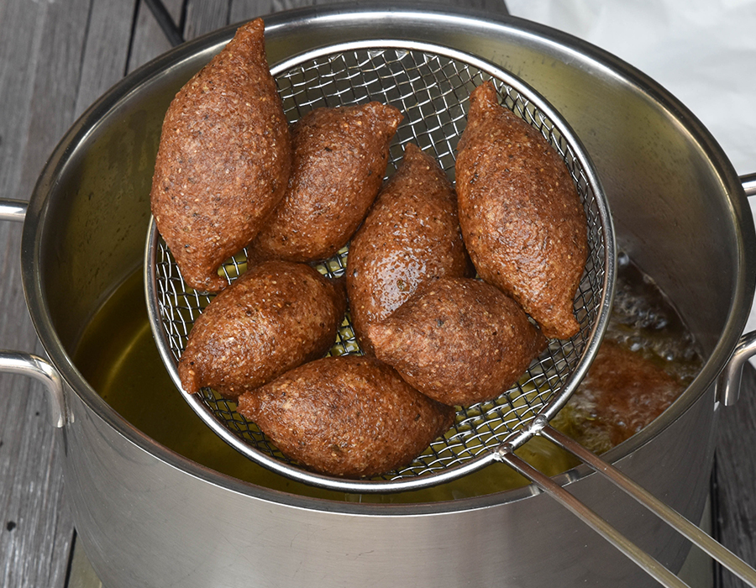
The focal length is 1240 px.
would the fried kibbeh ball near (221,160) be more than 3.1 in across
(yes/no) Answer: no
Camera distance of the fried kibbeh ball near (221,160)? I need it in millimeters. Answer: roughly 436 mm
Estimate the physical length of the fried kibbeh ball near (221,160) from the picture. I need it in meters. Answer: roughly 0.097 m
